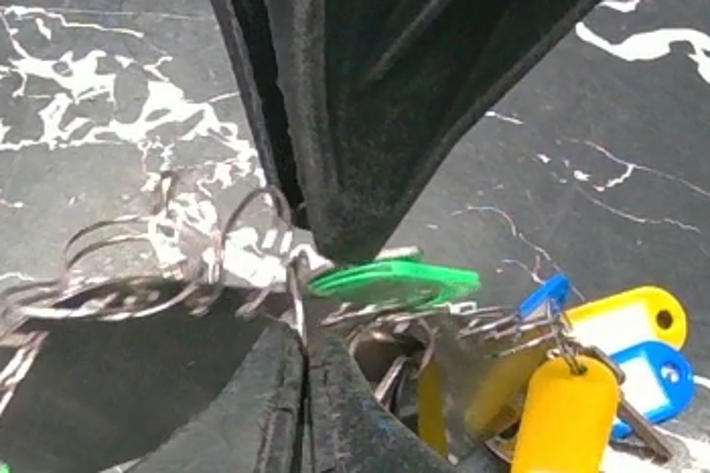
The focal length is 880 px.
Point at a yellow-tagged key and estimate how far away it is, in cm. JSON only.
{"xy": [558, 441], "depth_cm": 21.8}
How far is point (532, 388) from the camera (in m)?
0.223
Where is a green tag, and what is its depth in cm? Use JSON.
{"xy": [386, 283], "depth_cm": 15.8}
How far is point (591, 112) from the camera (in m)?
0.300
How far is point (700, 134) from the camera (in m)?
0.294
